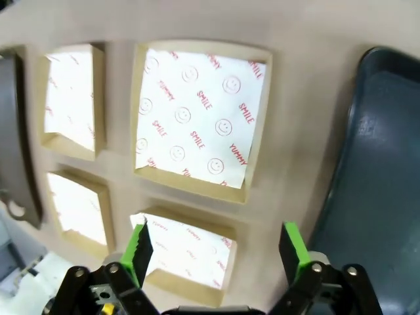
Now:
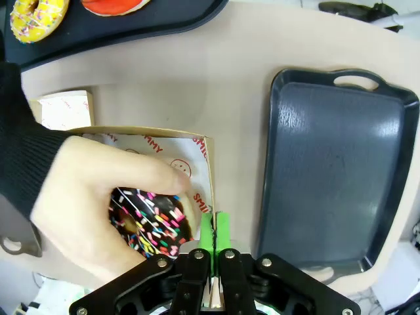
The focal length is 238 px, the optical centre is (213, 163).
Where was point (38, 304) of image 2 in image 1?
[36, 272]
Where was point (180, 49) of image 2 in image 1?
out of view
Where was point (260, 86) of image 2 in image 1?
[339, 67]
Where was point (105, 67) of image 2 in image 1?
[123, 18]
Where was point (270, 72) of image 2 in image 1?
[357, 49]
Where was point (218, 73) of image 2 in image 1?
[278, 36]
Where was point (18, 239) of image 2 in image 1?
[23, 205]
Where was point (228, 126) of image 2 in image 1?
[283, 120]
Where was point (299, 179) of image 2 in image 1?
[367, 217]
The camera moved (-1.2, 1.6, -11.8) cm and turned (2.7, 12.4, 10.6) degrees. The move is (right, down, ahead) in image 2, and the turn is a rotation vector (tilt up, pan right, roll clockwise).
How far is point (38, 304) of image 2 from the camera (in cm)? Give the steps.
Same point in image 1: (36, 272)
Lens distortion: too large to triangulate
Depth ≈ 52.2 cm
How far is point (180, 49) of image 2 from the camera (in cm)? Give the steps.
Same point in image 1: out of view, so can't triangulate
Depth ≈ 30.7 cm
